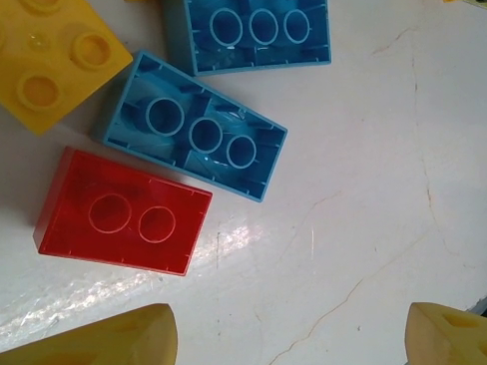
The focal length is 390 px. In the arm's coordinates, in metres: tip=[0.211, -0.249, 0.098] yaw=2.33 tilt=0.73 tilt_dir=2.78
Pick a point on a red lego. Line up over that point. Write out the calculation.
Red lego: pixel (125, 210)
Where the gripper would land: (185, 258)
Gap right in the picture ≈ -0.018 m
Gap up in the picture ≈ 0.020 m
Picture right, in the arm's axes = (cos(yaw), sin(yaw)) = (cos(2.33), sin(2.33)) = (-0.688, 0.725)
Picture up, in the arm's axes = (-sin(yaw), cos(yaw)) = (-0.725, -0.688)
Move = gap right × picture right + gap up × picture up = -0.018 × (-0.688, 0.725) + 0.020 × (-0.725, -0.688) = (-0.002, -0.027) m
Goal = tip + move = (0.211, -0.249) + (-0.002, -0.027) = (0.209, -0.276) m
Length of the move = √((-0.002)² + (-0.027)²) = 0.027 m
Already lined up (within 0.02 m)? 0.027 ≥ 0.02, so no
